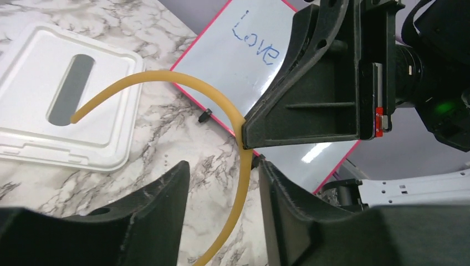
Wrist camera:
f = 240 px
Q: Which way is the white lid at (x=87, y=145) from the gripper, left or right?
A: left
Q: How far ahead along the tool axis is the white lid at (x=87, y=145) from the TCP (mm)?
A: 152
